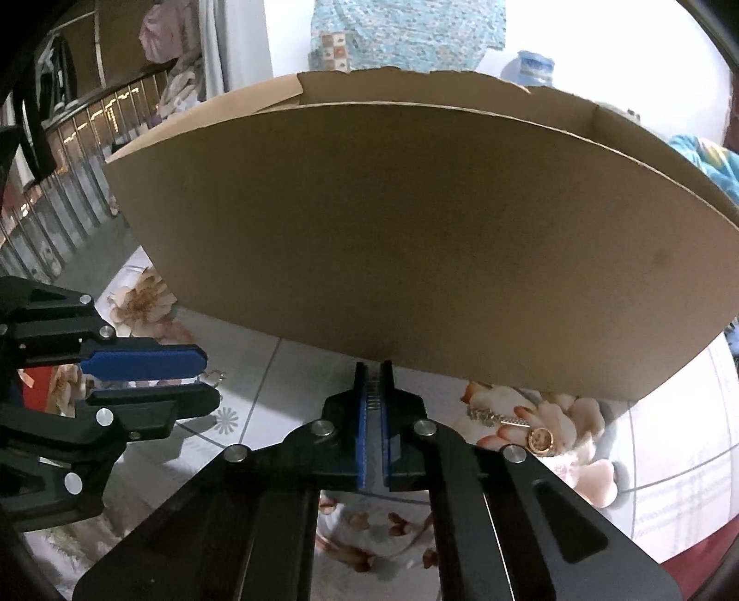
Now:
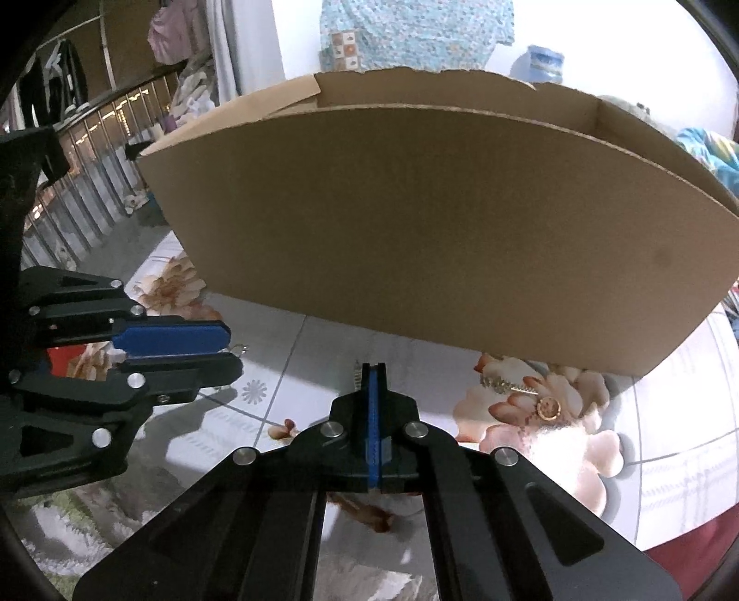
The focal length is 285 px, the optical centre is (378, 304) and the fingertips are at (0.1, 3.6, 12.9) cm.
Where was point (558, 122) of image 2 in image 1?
[554, 124]
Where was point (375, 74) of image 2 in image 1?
[361, 73]
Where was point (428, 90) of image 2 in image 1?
[416, 90]
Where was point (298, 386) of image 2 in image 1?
[270, 417]
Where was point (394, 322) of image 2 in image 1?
[376, 346]
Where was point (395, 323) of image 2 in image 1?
[377, 348]
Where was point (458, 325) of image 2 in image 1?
[447, 349]
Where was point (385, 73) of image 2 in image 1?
[371, 72]
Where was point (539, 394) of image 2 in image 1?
[530, 426]
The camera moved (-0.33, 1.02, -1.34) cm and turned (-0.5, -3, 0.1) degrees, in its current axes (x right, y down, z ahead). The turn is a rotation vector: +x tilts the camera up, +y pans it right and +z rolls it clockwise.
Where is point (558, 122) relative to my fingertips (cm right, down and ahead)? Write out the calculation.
In image 1: (554, 124)
Lens distortion: too large to triangulate
Depth by eye ≈ 18.4 cm
Right of the camera ≈ 16.7 cm
Down from the camera ≈ -16.9 cm
Offset = (right, down, depth) - fingertips = (16.7, -16.9, 18.4) - (0.1, 3.6, 12.9) = (16.6, -20.5, 5.5) cm
Between the fingers? no
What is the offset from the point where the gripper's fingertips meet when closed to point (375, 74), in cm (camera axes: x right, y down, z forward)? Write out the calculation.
In image 1: (361, 73)
Lens distortion: too large to triangulate
Depth by eye ≈ 20.7 cm
Right of the camera ≈ -0.2 cm
Down from the camera ≈ -22.0 cm
Offset = (right, down, depth) - fingertips = (-0.2, -22.0, 20.7) - (0.1, 3.6, 12.9) = (-0.3, -25.6, 7.8) cm
Between the fingers? no
